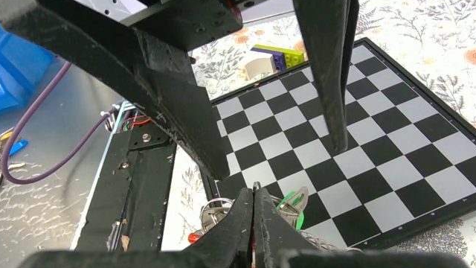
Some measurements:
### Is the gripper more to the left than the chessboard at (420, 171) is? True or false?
True.

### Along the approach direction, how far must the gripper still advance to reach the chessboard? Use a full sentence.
Along where the gripper points, the separation between its tips and the chessboard is 12.7 cm.

